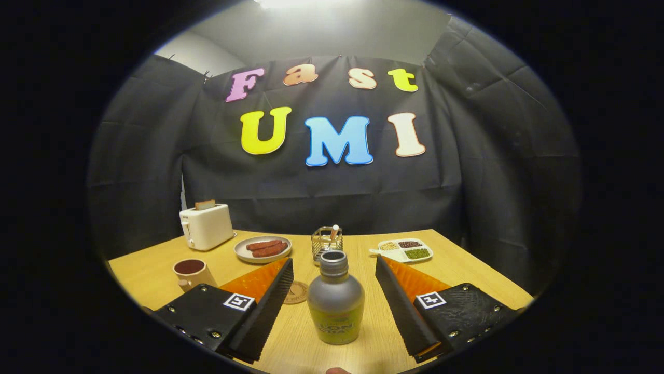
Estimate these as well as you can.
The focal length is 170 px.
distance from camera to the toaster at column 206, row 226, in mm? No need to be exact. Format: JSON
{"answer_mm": 463}
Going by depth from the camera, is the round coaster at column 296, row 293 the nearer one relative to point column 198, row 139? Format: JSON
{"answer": true}
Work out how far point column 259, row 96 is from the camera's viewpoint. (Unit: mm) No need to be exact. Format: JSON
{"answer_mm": 834}
